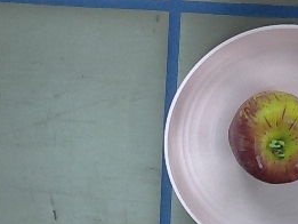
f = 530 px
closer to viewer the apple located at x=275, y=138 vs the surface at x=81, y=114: the apple located at x=275, y=138
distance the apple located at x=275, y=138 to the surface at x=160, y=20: 14.5 centimetres
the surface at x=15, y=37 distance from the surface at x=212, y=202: 22.5 centimetres
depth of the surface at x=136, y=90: 46.6 centimetres
